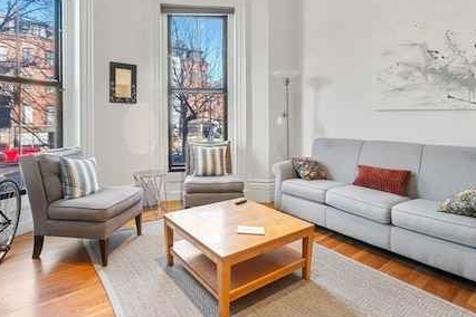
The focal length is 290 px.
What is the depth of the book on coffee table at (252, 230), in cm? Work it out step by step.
Edge pixels: (236, 229), (265, 231)
Actual span: about 19.8 cm
Span in pixels = sqrt((265 - 236)^2 + (231 - 229)^2) = 29 px
Depth = focal length * actual span / span in pixels = 290 * 19.8 / 29 = 198.0 cm
